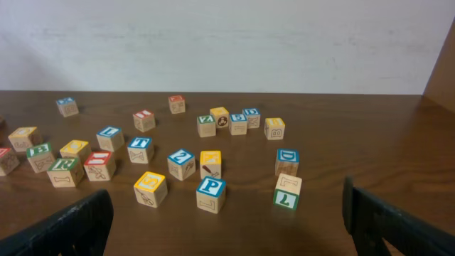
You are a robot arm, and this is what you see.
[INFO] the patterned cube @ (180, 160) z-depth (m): 0.33
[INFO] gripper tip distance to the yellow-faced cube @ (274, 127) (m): 0.34
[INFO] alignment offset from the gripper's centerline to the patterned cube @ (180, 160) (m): 0.07 to the left / 0.11 down
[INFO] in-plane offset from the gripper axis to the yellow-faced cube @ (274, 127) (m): 0.09 to the right / 0.11 down
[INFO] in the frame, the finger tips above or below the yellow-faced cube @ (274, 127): below
